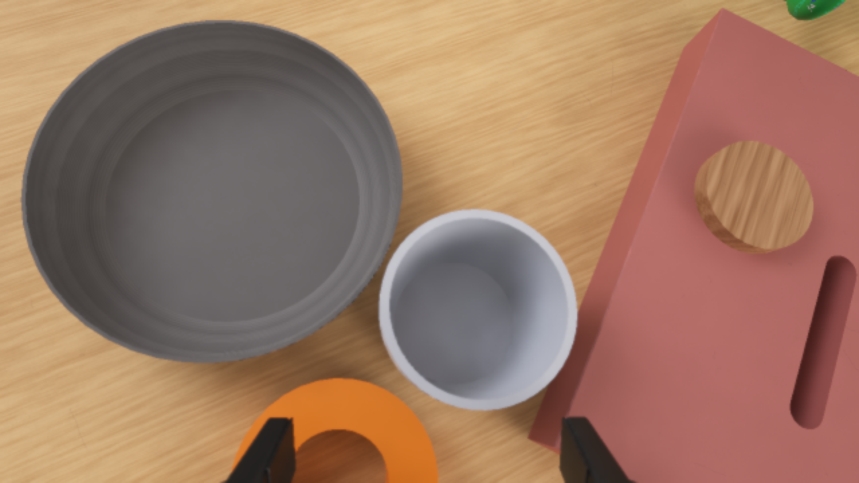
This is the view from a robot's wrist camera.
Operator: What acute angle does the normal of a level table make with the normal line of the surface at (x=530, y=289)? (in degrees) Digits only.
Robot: 84
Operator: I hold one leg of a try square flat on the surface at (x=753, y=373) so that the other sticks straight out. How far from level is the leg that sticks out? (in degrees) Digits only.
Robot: 90
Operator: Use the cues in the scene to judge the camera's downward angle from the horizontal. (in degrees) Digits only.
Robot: 74
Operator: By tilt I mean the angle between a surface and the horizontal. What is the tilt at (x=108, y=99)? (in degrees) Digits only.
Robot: 58
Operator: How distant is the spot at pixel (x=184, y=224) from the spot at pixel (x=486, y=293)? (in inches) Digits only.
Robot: 4
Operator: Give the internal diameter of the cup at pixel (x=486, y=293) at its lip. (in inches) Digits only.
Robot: 2
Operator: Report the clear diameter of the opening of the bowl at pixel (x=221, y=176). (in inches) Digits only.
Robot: 4
